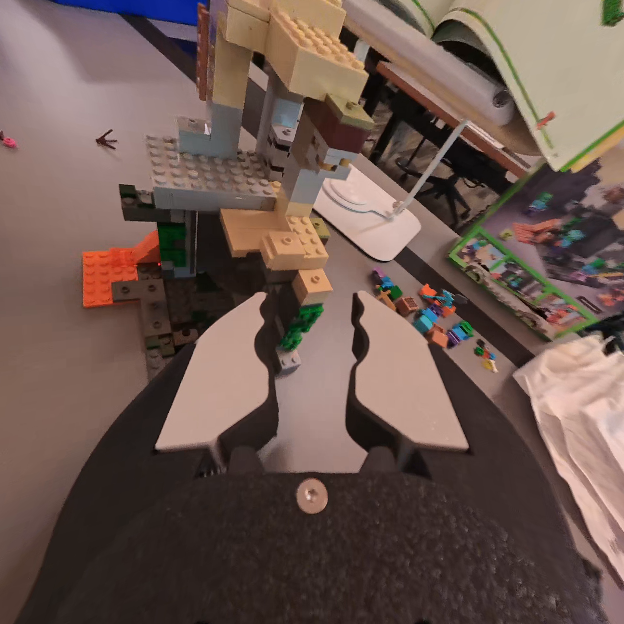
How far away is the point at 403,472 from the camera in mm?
67

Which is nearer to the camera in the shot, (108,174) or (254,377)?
(254,377)

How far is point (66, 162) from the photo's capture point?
0.236m

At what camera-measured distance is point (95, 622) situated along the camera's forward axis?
0.036m

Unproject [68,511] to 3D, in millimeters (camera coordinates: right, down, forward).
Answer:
(-47, 39, 51)

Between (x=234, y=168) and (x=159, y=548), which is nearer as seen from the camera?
(x=159, y=548)

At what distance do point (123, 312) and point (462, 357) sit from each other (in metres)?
0.321

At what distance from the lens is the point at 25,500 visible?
123 mm

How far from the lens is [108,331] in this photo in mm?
175

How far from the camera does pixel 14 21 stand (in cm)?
32.0

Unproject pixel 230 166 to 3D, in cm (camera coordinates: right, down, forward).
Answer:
(-4.8, -8.6, 15.5)

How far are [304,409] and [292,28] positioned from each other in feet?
0.662

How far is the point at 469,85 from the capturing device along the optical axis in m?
0.224

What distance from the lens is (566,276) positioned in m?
0.326

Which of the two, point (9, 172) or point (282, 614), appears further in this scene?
point (9, 172)

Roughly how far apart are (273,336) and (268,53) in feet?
0.486

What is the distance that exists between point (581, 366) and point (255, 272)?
405mm

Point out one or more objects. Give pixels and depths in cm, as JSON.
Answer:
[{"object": "tan overhanging top block", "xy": [317, 57], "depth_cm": 9.3}, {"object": "green-edged set box", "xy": [540, 256], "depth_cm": 33.2}]
